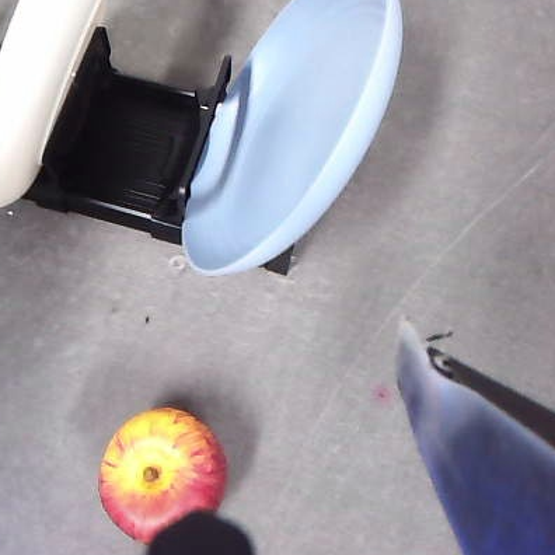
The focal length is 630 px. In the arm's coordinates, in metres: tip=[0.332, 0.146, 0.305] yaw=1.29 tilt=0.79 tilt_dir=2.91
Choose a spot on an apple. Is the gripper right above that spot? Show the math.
Apple: at (163, 474)
Spot straight below the gripper: (211, 458)
Offset right in the picture ~ -0.025 m
Offset up in the picture ~ -0.012 m
Picture right, in the arm's axes = (cos(yaw), sin(yaw)) = (cos(1.29), sin(1.29)) = (0.277, 0.961)
Picture up, in the arm's axes = (-sin(yaw), cos(yaw)) = (-0.961, 0.277)
Move = offset right * picture right + offset up * picture up = -0.025 * (0.277, 0.961) + (-0.012) * (-0.961, 0.277) = (0.005, -0.027) m
New position = tip + move = (0.332, 0.146) + (0.005, -0.027) = (0.337, 0.119) m
Distance to move = sqrt(0.005**2 + (-0.027)**2) = 0.027 m
Lined up (within 0.02 m)? 0.027 >= 0.02, so no
